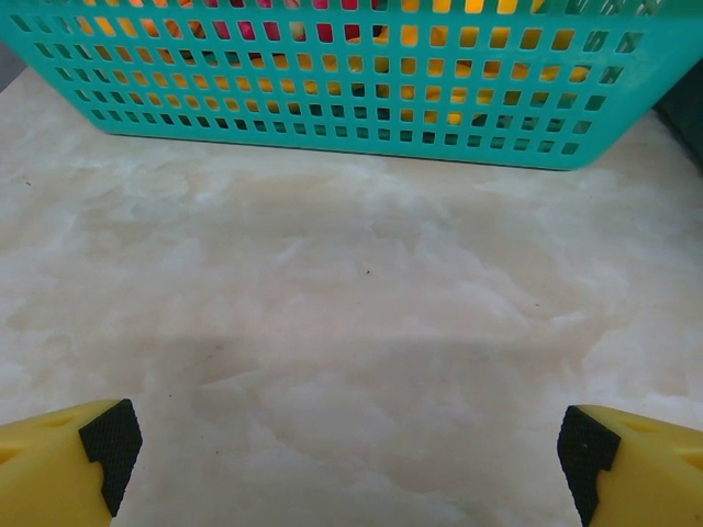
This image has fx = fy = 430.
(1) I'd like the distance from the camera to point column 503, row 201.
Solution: 20.7 centimeters
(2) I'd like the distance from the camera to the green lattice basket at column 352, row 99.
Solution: 19.5 centimeters
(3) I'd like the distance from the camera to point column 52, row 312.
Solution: 18.5 centimeters
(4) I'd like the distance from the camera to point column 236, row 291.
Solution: 18.5 centimeters
